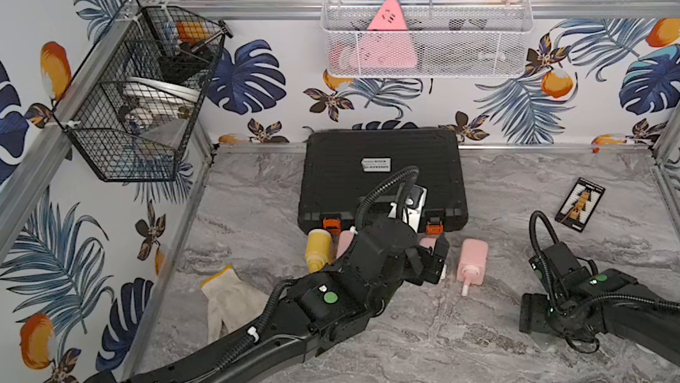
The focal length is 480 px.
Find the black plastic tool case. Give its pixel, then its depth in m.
(339, 166), 1.109 m
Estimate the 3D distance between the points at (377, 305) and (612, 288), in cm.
31.0
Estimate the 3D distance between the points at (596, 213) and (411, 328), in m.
0.516
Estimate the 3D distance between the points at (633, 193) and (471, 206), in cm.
39.6
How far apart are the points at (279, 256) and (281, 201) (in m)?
0.152
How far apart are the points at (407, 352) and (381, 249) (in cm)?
43.5
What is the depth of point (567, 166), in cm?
120.8
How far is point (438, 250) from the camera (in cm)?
68.8
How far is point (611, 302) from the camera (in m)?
0.607
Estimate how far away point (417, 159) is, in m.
1.116
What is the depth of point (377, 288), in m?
0.580
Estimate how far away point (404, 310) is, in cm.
95.9
